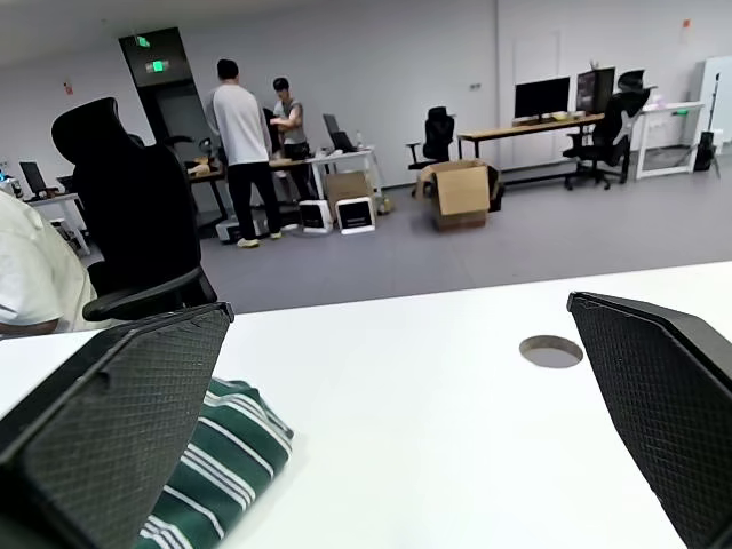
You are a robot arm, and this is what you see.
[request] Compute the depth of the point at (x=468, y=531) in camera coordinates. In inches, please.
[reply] 7.6 inches.
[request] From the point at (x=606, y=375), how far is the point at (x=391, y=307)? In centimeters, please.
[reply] 33.9 centimeters.
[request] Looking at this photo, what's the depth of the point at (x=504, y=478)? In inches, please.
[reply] 8.5 inches.
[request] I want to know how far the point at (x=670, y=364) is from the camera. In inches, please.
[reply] 2.5 inches.
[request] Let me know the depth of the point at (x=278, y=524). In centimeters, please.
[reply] 20.7 centimeters.
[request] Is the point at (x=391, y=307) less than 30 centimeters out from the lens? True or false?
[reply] False.
